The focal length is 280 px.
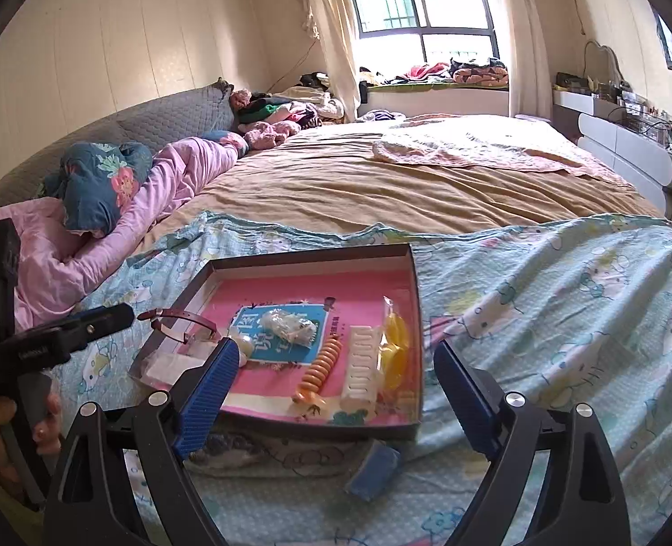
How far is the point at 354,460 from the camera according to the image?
6.65 inches

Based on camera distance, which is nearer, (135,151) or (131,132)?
(135,151)

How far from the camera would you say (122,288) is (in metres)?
0.47

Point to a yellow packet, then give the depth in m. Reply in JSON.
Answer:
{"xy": [397, 347], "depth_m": 0.206}

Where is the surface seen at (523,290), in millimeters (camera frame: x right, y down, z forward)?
(212, 20, 258)

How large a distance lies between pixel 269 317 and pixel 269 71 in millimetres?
3159

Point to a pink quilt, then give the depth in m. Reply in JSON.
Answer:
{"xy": [133, 210], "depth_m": 0.642}

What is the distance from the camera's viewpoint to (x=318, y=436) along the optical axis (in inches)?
7.21

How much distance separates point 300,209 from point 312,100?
6.381 feet

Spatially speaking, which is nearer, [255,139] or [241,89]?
[255,139]

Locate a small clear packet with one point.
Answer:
(290, 324)

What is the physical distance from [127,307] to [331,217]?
1.367ft

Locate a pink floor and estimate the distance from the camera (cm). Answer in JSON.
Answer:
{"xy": [294, 289], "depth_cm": 36.0}

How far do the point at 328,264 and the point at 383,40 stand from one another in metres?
3.40

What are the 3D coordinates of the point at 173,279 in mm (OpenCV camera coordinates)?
(-308, 13, 458)

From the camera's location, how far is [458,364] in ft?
0.30

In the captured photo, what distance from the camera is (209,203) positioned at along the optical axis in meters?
0.82

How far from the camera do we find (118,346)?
32.2cm

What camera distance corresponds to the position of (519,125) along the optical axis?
99.4 cm

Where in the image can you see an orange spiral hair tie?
(323,369)

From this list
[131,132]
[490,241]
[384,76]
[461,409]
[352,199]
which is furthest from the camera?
[384,76]

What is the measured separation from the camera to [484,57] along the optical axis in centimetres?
177.9

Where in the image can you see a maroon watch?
[182, 322]
